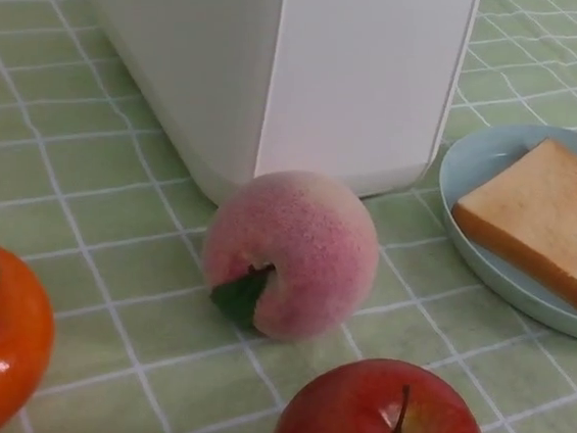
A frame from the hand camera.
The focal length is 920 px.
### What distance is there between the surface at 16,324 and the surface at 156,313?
9.6 centimetres

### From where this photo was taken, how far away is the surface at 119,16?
54.5 centimetres

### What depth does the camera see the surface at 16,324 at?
34.3 centimetres

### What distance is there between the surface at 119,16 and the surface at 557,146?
27.7 centimetres

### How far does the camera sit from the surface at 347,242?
39.9 centimetres

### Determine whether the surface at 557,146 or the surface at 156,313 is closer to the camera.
the surface at 156,313

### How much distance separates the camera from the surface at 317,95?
43.0 centimetres

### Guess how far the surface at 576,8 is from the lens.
84.7 centimetres

